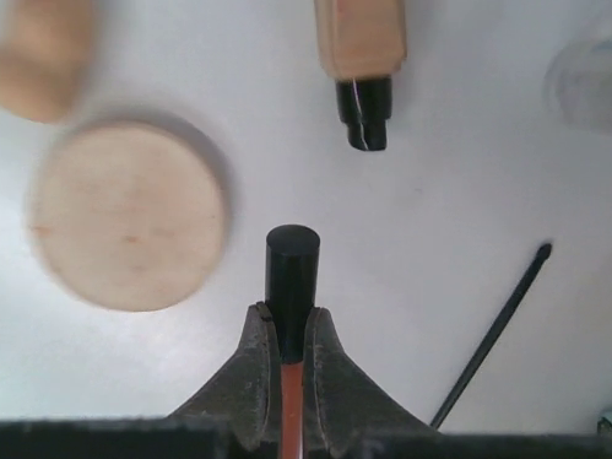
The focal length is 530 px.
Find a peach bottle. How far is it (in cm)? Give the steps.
Location: (361, 34)
Edges: (320, 57), (406, 53)
Span in the image = √((406 - 320)² + (57 - 53)²) = 86 px
Real span ≈ 3.4 cm
Depth = focal length × real span / span in the image = 530 × 3.4 / 86 = 21.0 cm
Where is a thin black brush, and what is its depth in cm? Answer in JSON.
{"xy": [493, 330], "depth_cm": 29.1}
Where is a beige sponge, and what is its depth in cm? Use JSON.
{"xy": [37, 50], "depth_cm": 19.5}
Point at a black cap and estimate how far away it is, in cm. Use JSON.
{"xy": [291, 282], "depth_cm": 12.3}
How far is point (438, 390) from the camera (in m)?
0.303
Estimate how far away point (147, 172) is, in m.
0.241
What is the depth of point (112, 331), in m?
0.269
